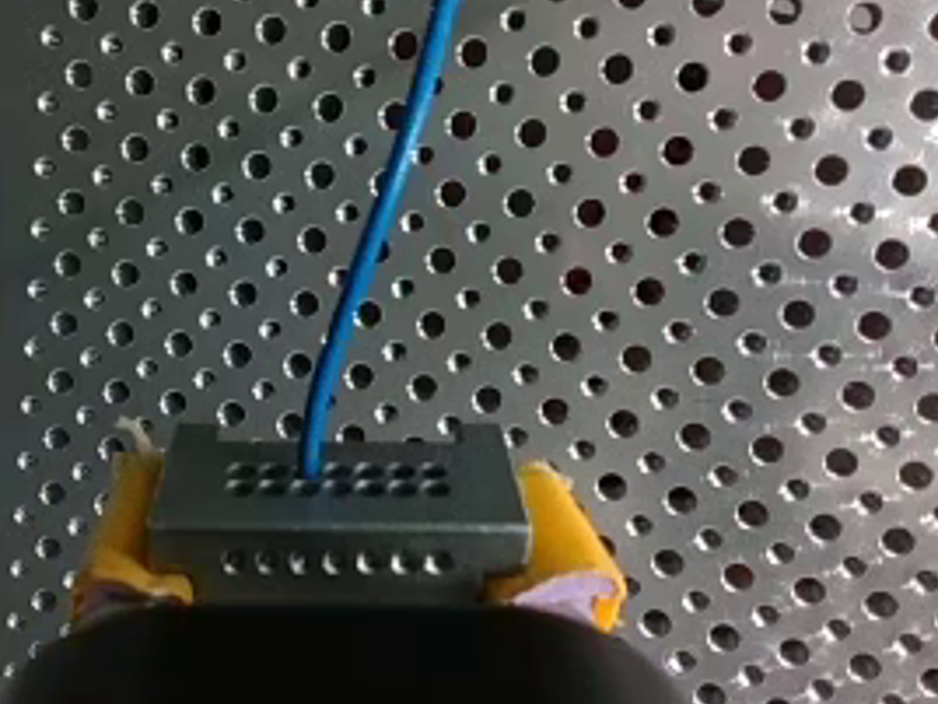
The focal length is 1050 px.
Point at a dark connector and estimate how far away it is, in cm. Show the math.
Pixel: (341, 499)
Opposite edges: (152, 514), (526, 514)
Size in pixels = 526 − 152 = 374 px
Actual size ≈ 4.0 cm
Distance from the camera = focal length × actual size ÷ size in pixels = 1050 × 4.0 ÷ 374 = 11.2 cm
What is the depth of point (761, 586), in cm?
31.4
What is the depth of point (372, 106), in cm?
31.1
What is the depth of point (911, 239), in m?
0.287
